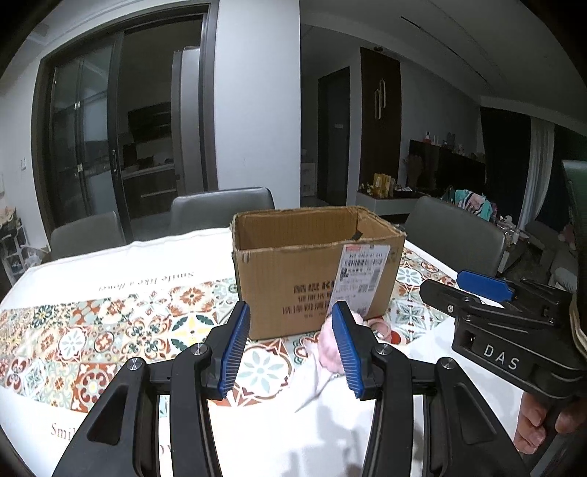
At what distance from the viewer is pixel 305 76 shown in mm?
2892

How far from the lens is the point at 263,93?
1.21 metres

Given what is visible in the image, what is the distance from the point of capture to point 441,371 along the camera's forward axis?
0.06 m

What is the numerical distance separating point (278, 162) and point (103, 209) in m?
2.46

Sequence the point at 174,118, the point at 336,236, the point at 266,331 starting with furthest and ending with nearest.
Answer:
the point at 174,118
the point at 336,236
the point at 266,331

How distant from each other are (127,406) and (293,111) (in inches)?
63.89

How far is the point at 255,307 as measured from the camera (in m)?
0.28

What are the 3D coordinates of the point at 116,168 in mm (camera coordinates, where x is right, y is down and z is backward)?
(-1208, -564, -1142)

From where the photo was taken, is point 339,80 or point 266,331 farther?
point 339,80

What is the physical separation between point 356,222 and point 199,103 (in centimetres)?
139.7

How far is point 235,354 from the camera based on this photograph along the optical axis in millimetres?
87

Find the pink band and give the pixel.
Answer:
(328,352)

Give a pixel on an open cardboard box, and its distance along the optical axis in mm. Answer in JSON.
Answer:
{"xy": [311, 272], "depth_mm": 274}

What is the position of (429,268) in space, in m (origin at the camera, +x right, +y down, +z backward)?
(0.343, 0.047, -0.480)

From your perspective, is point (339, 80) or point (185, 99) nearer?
point (185, 99)

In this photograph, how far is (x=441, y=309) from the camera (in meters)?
0.12

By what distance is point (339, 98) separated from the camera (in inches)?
101.89

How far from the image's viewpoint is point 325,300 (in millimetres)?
301

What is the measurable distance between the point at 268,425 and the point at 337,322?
193 mm
